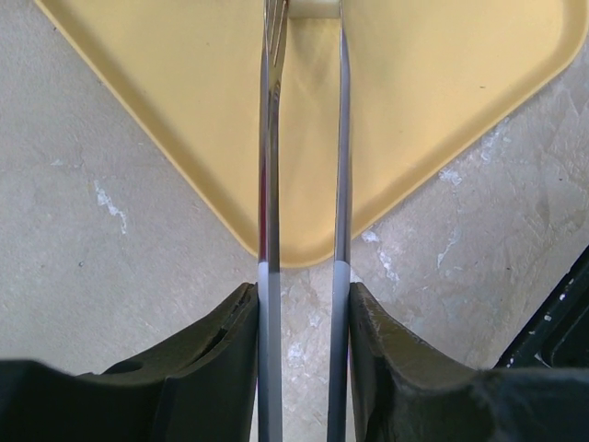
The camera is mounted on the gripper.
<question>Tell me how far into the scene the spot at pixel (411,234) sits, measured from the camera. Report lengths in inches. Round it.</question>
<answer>9 in</answer>
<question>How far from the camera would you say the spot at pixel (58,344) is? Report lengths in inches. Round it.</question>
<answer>9 in</answer>
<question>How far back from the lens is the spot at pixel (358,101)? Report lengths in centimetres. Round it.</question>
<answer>21 cm</answer>
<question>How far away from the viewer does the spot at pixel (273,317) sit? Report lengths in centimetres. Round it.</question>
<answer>13 cm</answer>
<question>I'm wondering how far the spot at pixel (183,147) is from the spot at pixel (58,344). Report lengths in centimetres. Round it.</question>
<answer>13 cm</answer>
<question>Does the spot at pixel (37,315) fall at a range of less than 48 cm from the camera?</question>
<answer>yes</answer>
